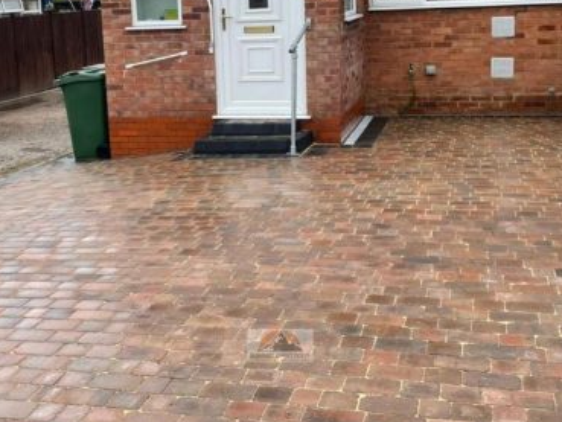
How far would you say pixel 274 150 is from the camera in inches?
418

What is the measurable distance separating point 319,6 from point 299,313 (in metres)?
5.93

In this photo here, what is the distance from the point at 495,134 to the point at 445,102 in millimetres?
1766

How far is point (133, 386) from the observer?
4.62m

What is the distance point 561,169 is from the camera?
9.06 m

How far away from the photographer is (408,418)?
163 inches

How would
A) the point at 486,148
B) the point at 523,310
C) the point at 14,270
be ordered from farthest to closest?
the point at 486,148 → the point at 14,270 → the point at 523,310

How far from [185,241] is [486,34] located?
692 cm

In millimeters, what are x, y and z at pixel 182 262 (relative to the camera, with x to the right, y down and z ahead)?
(-718, 374, 6626)

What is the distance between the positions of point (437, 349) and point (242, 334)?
3.62 ft

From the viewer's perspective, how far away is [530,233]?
6878 mm

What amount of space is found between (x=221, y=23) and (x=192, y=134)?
1437mm

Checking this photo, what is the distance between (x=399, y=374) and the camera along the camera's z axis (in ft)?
15.1

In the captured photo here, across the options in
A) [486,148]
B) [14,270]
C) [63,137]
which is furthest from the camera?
[63,137]

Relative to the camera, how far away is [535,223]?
282 inches

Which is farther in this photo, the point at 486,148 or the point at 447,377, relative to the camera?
the point at 486,148

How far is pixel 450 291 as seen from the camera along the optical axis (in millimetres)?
5722

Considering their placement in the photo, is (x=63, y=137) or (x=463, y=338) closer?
(x=463, y=338)

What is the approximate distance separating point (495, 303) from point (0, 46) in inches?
708

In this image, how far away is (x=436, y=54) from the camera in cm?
1273

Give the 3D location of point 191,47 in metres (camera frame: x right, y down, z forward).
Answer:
(-1.11, -2.02, 11.19)

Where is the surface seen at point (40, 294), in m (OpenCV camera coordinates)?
(-1.61, 0.56, 6.10)

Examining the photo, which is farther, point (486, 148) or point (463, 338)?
point (486, 148)
